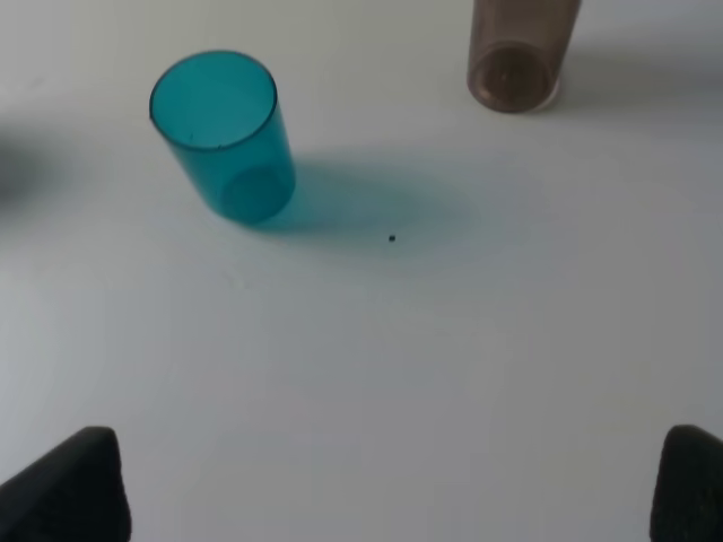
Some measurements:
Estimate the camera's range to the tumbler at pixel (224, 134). Its depth is about 46.5 cm.
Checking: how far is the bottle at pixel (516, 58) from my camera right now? 44.6 cm or so.
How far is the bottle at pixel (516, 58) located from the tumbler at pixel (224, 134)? They're about 19.8 cm apart.
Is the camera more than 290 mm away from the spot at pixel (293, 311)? yes
